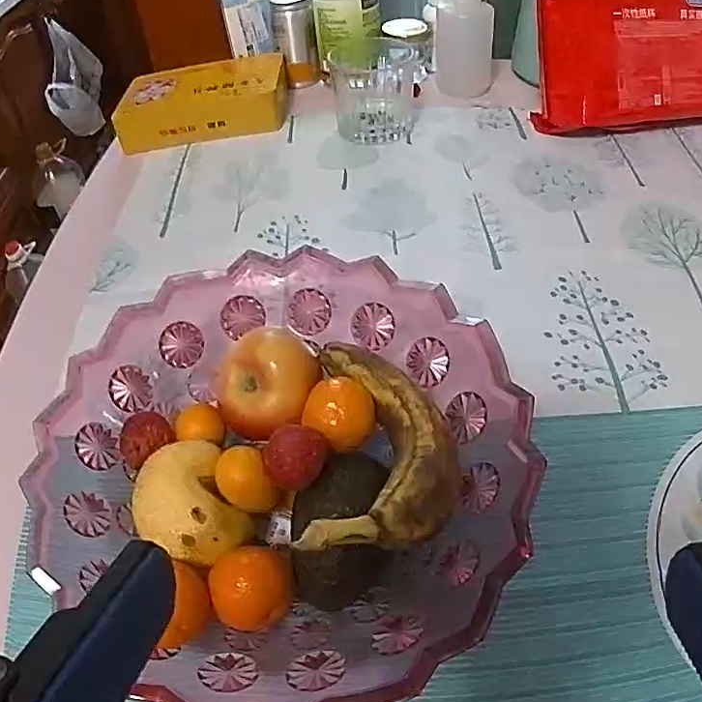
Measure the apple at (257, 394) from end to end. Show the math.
Physical span ≈ 6.3 cm
Edge pixels: (238, 432), (290, 331)
Span in pixels = √((290 − 238)² + (432 − 331)²) = 114 px
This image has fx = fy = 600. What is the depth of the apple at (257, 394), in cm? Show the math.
Distance = focal length × physical span / span in pixels = 600 × 6.3 / 114 = 33.2 cm
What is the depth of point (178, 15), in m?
0.60
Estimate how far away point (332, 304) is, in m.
0.36
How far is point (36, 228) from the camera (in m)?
1.39
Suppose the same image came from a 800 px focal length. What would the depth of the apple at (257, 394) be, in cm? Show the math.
Distance = focal length × physical span / span in pixels = 800 × 6.3 / 114 = 44.2 cm
